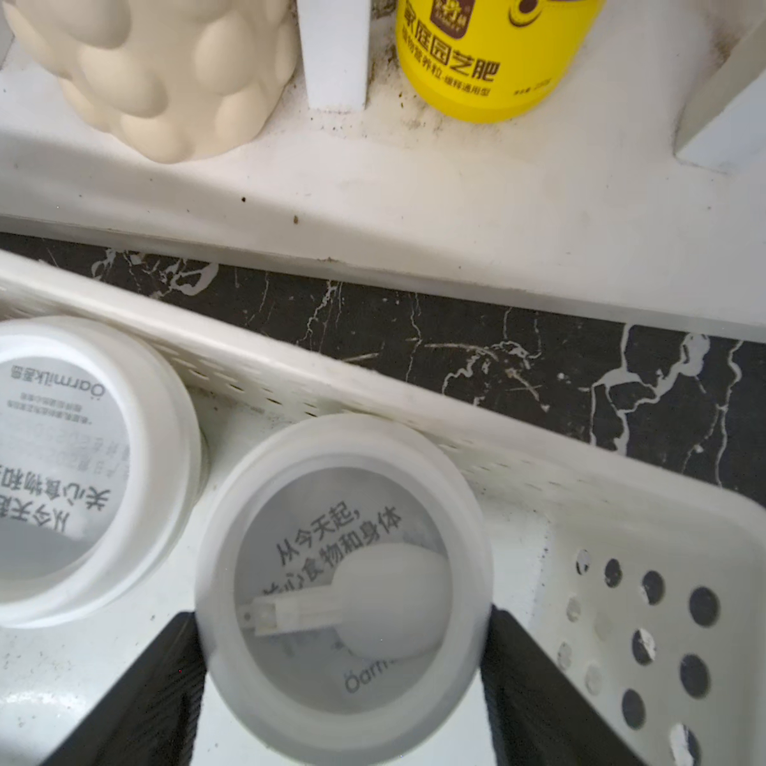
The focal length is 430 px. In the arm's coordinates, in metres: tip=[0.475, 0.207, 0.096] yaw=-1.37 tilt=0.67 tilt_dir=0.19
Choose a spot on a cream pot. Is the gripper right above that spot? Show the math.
Cream pot: at (161, 73)
Going straight down, the gripper lands at: (346, 633)
Gap right in the image ≈ -0.061 m
Gap up in the image ≈ 0.151 m
Image right, in the arm's axes = (cos(yaw), sin(yaw)) = (cos(-1.37), sin(-1.37)) = (0.199, -0.980)
Image up, in the arm's axes = (-sin(yaw), cos(yaw)) = (0.980, 0.199)
Move = gap right × image right + gap up × image up = -0.061 × (0.199, -0.980) + 0.151 × (0.980, 0.199) = (0.136, 0.090) m
New position = tip + move = (0.475, 0.207) + (0.136, 0.090) = (0.611, 0.297) m
Length of the move = √(0.136² + 0.090²) = 0.163 m
Lined up (within 0.02 m)? 0.163 ≥ 0.02, so no
